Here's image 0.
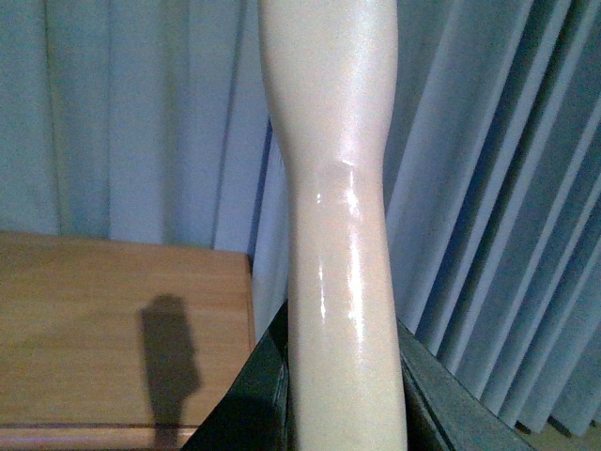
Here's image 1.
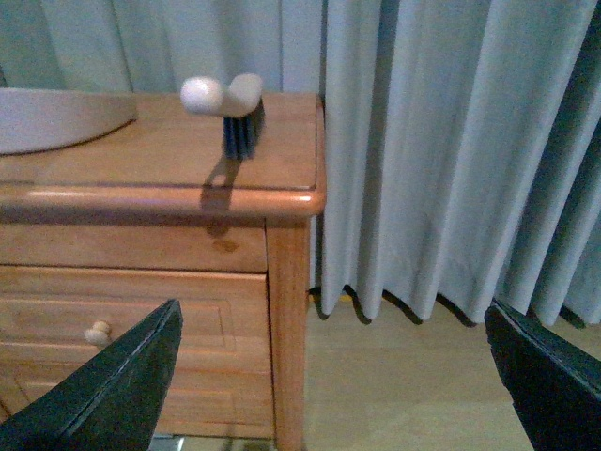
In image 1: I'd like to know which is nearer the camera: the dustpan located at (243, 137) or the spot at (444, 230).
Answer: the dustpan located at (243, 137)
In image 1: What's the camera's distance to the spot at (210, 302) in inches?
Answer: 15.4 inches
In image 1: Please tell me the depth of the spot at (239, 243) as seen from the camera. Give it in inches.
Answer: 13.8 inches
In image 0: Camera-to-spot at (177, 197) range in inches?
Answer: 27.2 inches
